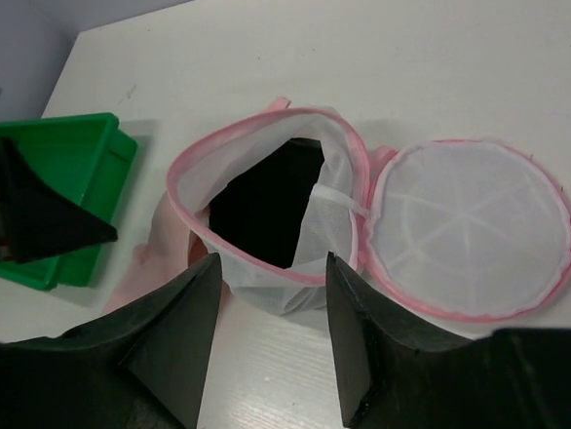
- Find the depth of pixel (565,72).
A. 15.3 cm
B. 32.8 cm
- B
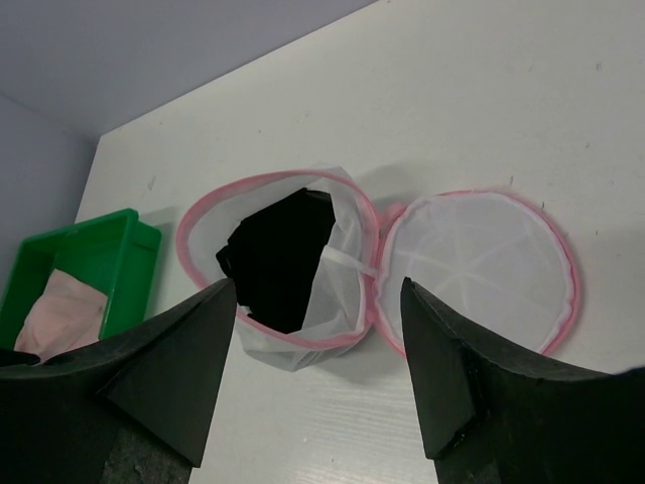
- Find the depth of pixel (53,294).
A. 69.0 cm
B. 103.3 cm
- A
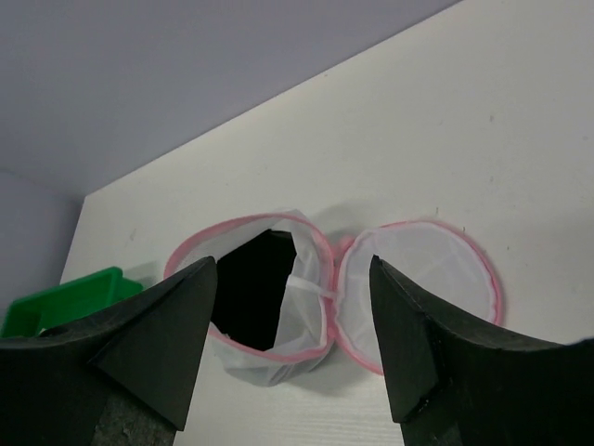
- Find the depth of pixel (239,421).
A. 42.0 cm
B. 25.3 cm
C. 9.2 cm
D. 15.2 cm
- A
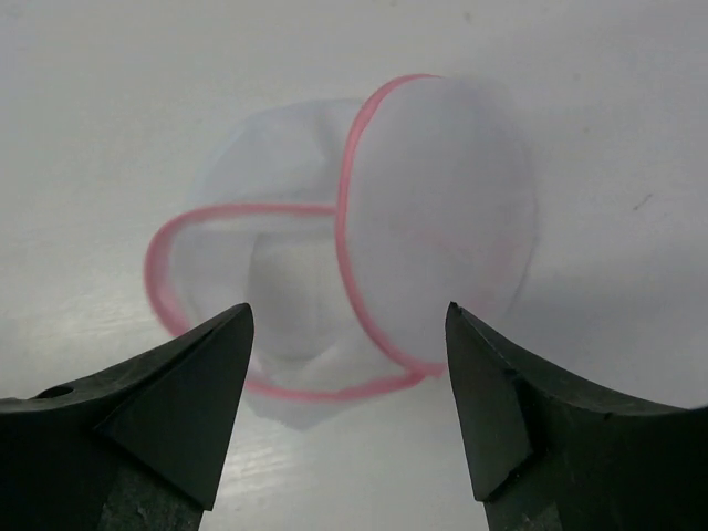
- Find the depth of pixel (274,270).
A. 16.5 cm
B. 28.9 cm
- B
